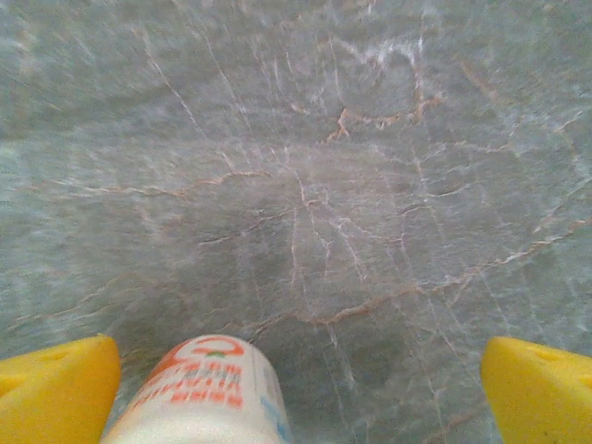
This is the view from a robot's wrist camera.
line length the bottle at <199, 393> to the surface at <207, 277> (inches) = 2.0
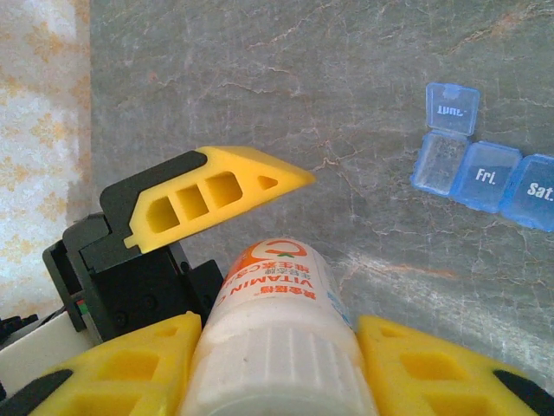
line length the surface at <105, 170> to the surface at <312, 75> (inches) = 16.3
